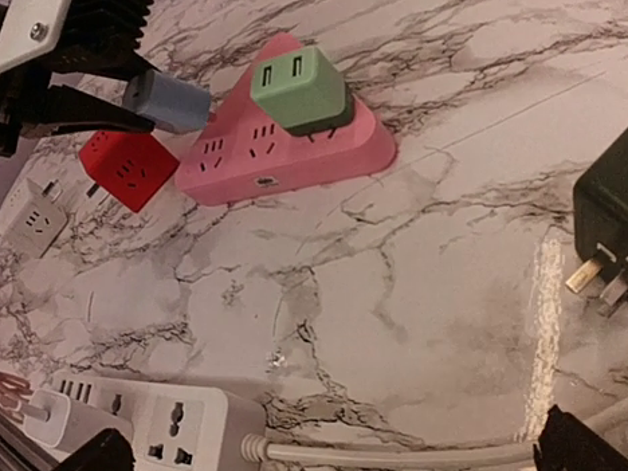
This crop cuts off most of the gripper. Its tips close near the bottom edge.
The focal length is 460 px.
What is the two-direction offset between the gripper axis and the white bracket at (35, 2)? Move the gripper 11.8 centimeters to the left and 10.4 centimeters up.
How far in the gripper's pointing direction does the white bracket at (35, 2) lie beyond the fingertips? That'd be 11.2 centimeters.
